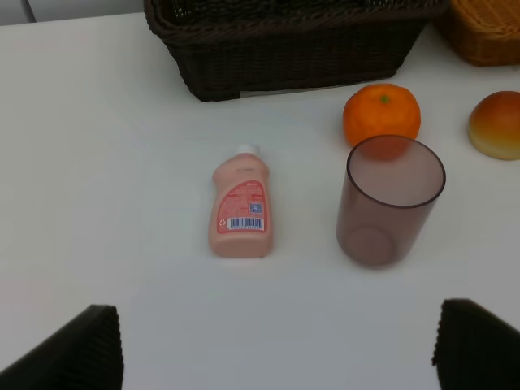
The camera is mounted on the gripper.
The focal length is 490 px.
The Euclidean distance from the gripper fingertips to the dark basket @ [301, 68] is 42.6 centimetres.
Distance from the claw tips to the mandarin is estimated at 36.7 centimetres.
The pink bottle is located 28.8 centimetres from the end effector's fingertips.
